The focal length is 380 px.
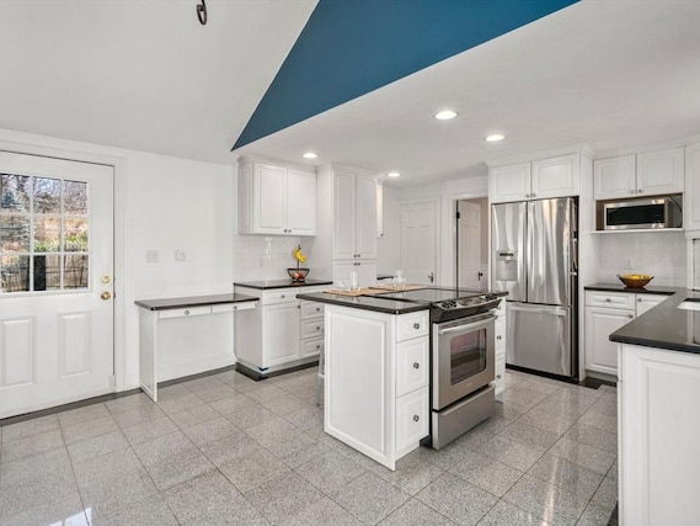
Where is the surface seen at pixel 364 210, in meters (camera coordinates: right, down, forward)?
(0.18, -0.67, 4.84)

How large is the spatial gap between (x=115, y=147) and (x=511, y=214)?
404 centimetres

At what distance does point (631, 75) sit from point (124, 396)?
456 centimetres

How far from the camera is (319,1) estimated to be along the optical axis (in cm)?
265

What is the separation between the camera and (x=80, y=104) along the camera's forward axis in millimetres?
2874

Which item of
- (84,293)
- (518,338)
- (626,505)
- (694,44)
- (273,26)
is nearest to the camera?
(626,505)

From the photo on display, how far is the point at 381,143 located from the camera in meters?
3.61

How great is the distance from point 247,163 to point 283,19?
1712 millimetres

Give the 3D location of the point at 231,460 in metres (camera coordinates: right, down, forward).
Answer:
(-0.75, 1.24, 2.39)

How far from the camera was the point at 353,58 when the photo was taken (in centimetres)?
251

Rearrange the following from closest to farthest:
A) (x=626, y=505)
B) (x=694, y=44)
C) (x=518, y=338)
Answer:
1. (x=626, y=505)
2. (x=694, y=44)
3. (x=518, y=338)

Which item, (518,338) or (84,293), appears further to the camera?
(518,338)

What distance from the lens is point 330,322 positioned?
2665 millimetres

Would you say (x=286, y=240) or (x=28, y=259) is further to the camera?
(x=286, y=240)

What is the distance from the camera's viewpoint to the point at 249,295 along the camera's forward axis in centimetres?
411

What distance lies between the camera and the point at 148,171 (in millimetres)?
3668

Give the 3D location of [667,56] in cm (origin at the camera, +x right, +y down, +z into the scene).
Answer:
(168, -110, 207)

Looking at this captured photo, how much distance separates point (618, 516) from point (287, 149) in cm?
360

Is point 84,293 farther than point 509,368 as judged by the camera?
No

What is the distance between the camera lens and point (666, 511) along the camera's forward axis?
150cm

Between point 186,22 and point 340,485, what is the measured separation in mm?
3062

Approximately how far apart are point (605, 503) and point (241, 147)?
151 inches

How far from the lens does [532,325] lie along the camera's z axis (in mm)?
4096
